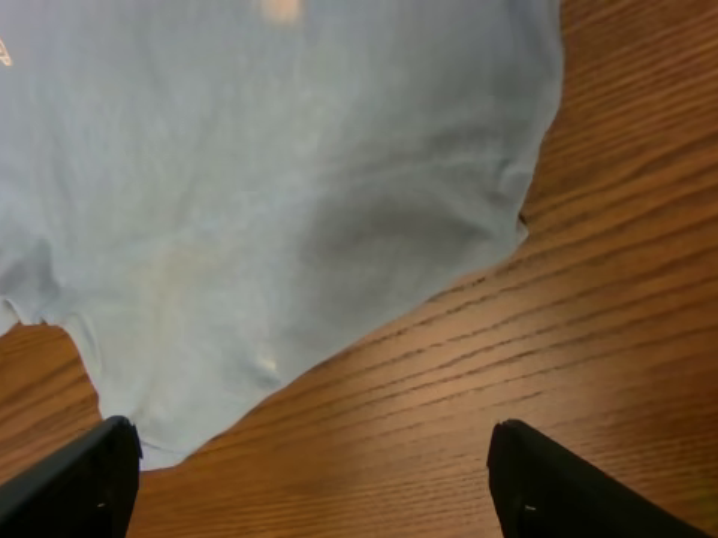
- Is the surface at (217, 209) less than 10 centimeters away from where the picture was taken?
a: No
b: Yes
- a
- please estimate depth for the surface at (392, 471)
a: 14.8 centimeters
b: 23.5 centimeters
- b
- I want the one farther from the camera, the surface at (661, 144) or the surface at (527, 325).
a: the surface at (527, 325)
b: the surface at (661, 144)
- a
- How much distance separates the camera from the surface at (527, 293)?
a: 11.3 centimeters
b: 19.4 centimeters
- b
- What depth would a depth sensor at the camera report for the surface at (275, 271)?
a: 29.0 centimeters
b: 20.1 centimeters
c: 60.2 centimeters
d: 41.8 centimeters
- b
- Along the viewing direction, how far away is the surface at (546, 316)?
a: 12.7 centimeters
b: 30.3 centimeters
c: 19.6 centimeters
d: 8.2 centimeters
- c
